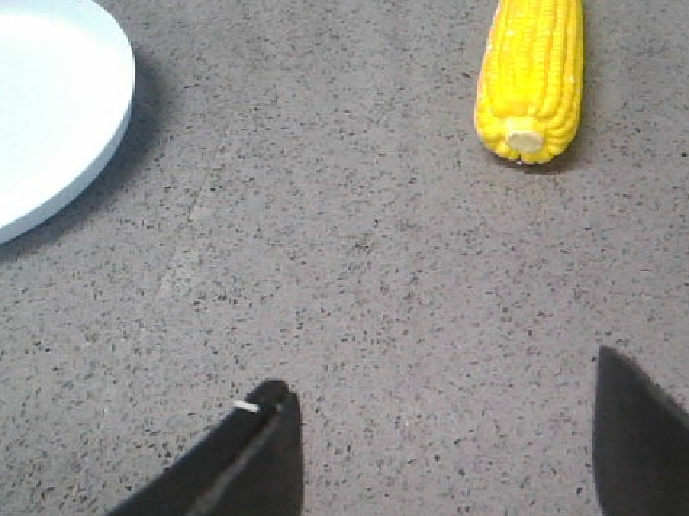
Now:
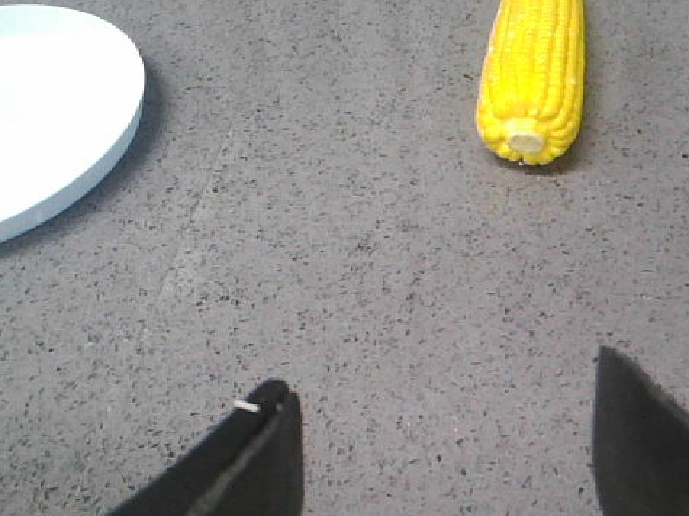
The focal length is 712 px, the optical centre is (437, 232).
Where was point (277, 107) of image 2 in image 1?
[275, 106]
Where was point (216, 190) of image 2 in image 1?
[214, 189]
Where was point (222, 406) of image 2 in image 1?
[220, 406]
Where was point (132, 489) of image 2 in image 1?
[129, 489]
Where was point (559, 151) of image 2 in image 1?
[557, 150]
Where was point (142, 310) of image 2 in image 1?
[140, 310]
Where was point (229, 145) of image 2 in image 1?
[227, 144]
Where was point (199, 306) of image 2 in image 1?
[196, 306]
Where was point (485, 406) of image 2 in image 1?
[483, 406]
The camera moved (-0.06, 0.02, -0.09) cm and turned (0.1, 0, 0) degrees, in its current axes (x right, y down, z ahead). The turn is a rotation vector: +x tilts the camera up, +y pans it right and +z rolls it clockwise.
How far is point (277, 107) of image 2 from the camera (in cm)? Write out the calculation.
Same point in image 1: (275, 106)
Lens distortion: small
With the camera's turn undone = (275, 106) rotated by (-0.1, 0, 0) degrees = (275, 107)
Disparity in x = 275 - 277 = -2 px, too small to triangulate
Depth by eye: about 38.7 cm
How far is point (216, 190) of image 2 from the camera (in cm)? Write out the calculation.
Same point in image 1: (214, 189)
Lens distortion: small
With the camera's turn undone = (214, 189) rotated by (-0.1, 0, 0) degrees = (214, 190)
Disparity in x = 214 - 216 = -2 px, too small to triangulate
Depth by eye: about 34.7 cm
